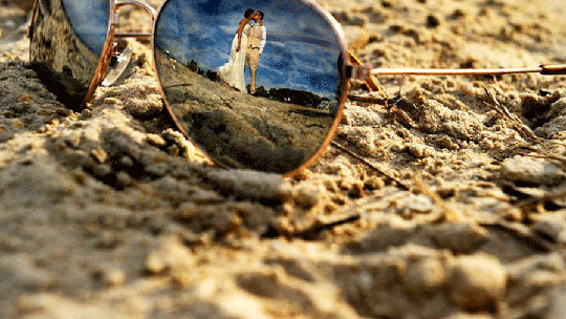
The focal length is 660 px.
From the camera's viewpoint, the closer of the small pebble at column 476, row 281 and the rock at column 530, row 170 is the small pebble.
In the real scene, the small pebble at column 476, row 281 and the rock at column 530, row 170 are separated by 2.1 inches, point to point.
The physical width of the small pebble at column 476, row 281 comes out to 0.5 inches.
